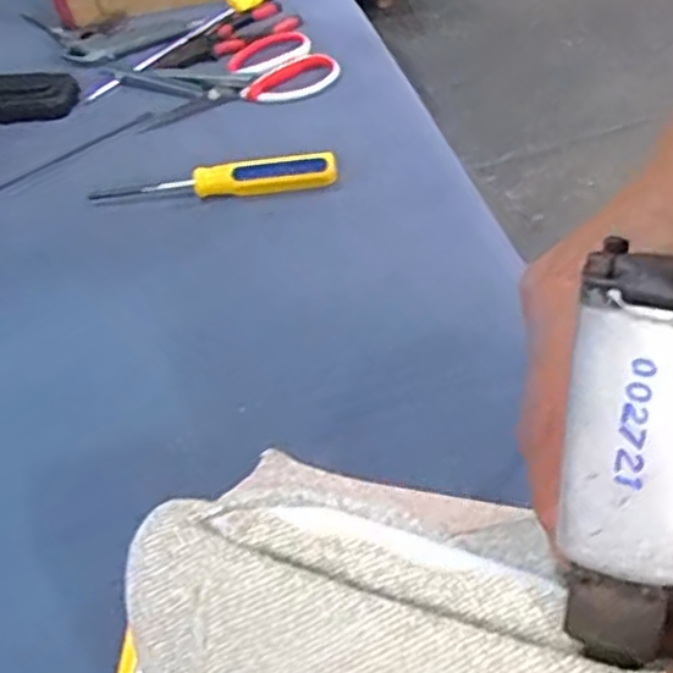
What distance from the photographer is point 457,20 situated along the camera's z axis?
2.096m

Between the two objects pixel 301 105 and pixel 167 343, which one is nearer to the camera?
pixel 167 343

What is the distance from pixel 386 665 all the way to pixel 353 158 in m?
0.486

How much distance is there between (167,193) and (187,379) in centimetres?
18.0

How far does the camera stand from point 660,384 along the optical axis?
0.705ft

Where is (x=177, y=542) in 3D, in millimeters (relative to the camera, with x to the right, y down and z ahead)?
(-55, 72, 319)

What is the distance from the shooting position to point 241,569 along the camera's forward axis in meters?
0.309

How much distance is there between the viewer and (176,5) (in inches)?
35.02

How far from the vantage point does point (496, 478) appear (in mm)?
506

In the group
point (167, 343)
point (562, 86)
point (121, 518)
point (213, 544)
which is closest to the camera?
point (213, 544)

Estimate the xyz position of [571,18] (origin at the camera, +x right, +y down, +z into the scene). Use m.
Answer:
(0.626, -0.851, 2.040)

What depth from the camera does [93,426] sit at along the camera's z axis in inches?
22.49

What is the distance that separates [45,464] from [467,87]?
1.591 metres

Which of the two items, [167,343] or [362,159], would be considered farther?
[362,159]

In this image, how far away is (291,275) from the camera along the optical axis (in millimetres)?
631

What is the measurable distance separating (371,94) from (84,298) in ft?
1.067

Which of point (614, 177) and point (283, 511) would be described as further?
point (614, 177)

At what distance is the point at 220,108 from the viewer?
2.496 ft

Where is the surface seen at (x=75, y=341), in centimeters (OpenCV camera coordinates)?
(-17.7, 0.0, 60.5)

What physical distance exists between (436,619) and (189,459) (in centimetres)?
30.3

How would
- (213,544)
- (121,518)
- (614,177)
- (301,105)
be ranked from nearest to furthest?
(213,544)
(121,518)
(301,105)
(614,177)

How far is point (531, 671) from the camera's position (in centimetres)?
26.7

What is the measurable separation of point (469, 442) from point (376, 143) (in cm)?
30.0
